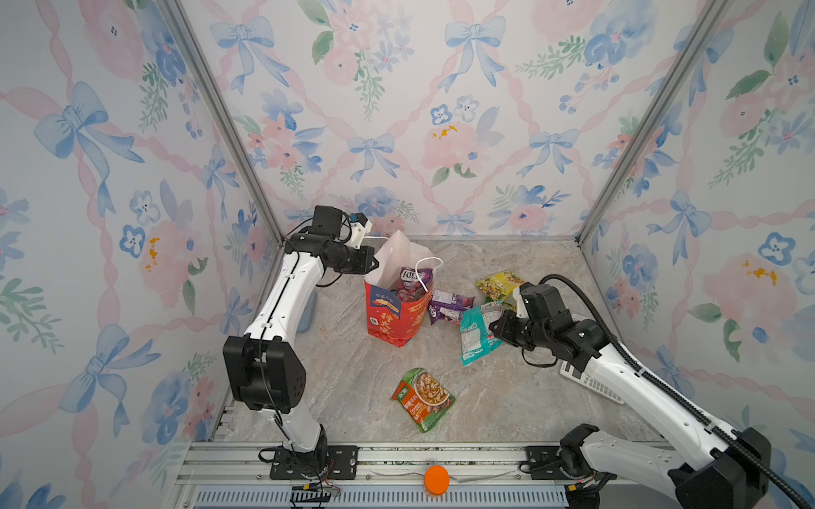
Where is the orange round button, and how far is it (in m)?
(437, 477), 0.659 m
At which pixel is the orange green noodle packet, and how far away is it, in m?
(427, 401), 0.839 m
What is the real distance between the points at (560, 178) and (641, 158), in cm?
22.5
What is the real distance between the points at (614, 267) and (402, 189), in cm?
77.6
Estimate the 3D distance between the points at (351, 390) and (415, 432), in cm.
20.4
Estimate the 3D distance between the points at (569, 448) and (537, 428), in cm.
14.0
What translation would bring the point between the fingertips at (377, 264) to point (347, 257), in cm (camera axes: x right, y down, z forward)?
-5.3, -1.2, -13.0
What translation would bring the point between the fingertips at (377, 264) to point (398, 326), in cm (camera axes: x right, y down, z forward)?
5.4, 17.2, 3.4
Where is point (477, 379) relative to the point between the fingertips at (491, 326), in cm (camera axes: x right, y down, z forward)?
-1.7, 16.6, 9.0
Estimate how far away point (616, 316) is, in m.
1.074
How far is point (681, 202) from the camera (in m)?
0.816
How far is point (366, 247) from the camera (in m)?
0.737
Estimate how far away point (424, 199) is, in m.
1.140
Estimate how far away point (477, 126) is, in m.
0.943
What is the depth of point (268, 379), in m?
0.479
